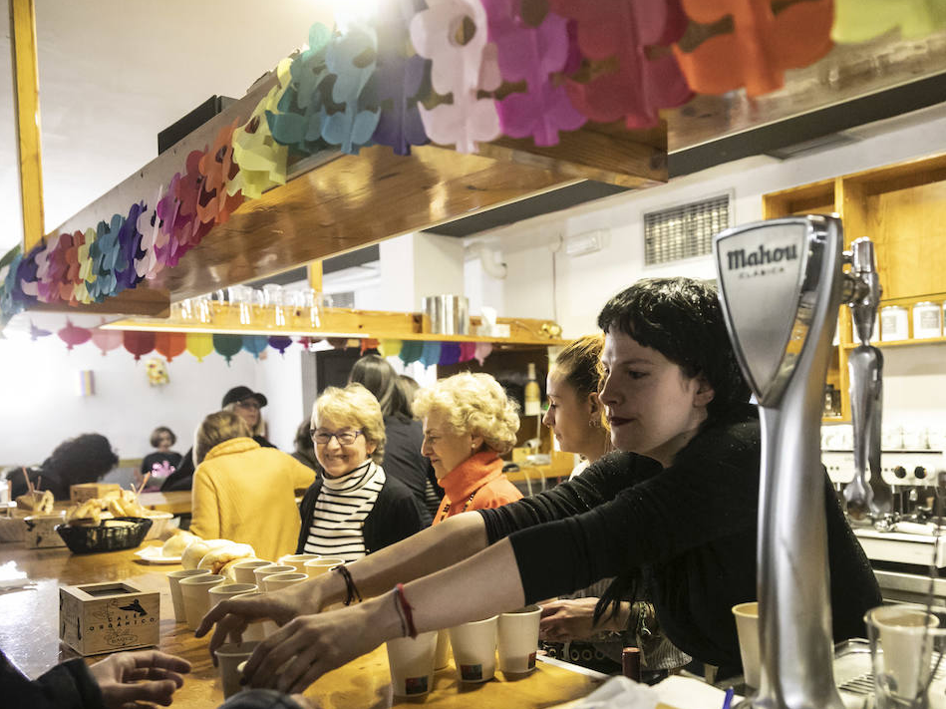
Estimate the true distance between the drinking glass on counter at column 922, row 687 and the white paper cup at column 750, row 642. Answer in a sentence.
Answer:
It's about 0.7ft.
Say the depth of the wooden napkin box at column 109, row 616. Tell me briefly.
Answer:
About 4.9ft from the camera.
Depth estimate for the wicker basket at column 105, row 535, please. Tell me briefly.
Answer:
Estimated at 9.1ft.
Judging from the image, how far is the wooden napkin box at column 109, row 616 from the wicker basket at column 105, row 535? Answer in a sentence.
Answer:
That's roughly 4.6ft.
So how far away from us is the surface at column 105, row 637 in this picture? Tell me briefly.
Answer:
4.9ft.
